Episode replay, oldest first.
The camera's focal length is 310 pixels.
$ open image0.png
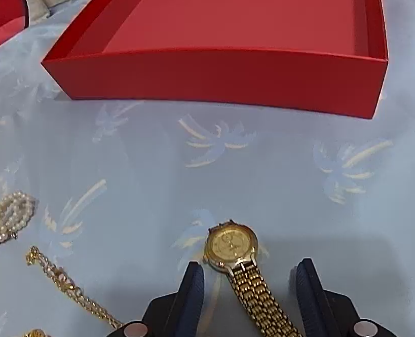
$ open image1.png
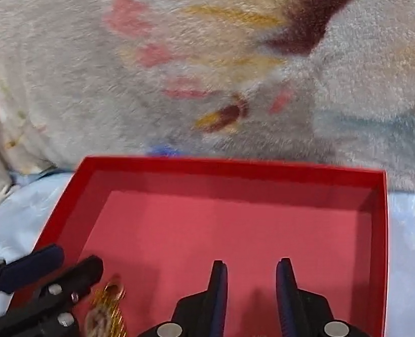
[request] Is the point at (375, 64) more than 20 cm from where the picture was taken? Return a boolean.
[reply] False
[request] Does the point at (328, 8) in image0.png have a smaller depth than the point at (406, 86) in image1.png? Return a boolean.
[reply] False
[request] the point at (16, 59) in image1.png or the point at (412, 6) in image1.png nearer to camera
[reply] point at (412, 6) in image1.png
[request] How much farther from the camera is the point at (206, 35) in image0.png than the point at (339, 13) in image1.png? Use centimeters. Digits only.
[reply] 11.5
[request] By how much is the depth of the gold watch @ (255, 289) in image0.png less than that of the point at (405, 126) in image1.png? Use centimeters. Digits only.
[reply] 4.1
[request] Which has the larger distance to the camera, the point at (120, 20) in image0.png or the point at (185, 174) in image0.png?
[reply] point at (120, 20) in image0.png
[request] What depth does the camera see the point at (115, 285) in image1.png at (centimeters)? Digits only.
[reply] 22.7
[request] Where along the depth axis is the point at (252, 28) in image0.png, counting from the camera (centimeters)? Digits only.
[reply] 23.6
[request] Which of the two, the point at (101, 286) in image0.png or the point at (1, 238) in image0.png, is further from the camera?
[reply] point at (1, 238) in image0.png
